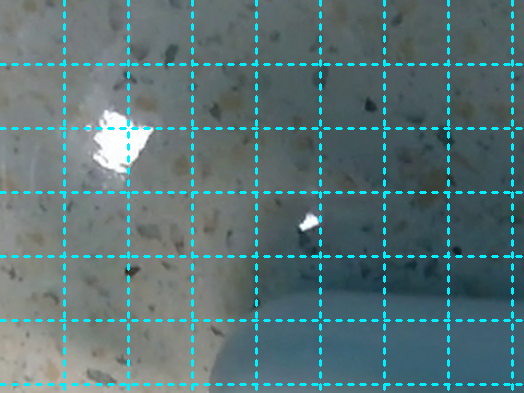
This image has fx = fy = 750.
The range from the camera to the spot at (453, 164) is 9.2 centimeters.
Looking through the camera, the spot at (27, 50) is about 10.1 centimeters away.
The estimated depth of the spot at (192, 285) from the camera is 10.8 centimeters.
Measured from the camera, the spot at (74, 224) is 10.9 centimeters away.
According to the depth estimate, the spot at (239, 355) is 9.5 centimeters from the camera.
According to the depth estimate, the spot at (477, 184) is 9.2 centimeters from the camera.
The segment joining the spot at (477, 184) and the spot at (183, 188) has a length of 3.9 centimeters.
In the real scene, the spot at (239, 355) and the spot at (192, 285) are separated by 1.7 centimeters, point to point.
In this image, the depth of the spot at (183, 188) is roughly 10.3 centimeters.
